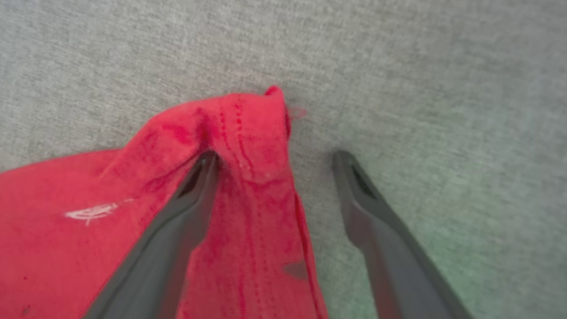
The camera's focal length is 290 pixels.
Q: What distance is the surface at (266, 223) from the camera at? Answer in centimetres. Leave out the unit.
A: 9.7
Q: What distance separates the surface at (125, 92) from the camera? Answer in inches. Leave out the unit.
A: 3.8
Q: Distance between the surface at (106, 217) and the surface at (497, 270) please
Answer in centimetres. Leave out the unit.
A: 13.5
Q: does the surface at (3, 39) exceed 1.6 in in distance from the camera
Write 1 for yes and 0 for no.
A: 1
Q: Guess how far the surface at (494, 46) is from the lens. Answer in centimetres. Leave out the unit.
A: 8.2
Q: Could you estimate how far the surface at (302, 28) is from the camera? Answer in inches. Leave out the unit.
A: 3.4
